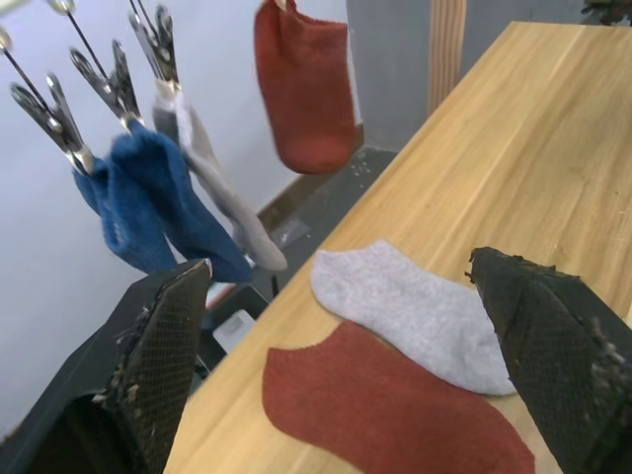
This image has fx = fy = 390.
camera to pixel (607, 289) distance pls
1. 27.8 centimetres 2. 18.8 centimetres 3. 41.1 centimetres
1.
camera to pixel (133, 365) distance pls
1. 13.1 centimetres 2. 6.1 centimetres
2.
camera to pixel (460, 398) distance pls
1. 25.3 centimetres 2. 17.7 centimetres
1.
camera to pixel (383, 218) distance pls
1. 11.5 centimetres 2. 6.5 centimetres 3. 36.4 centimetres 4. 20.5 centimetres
3.
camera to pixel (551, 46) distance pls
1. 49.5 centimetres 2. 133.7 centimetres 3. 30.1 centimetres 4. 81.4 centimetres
1.
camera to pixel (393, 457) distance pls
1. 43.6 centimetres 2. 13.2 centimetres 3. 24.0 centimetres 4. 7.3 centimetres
3.
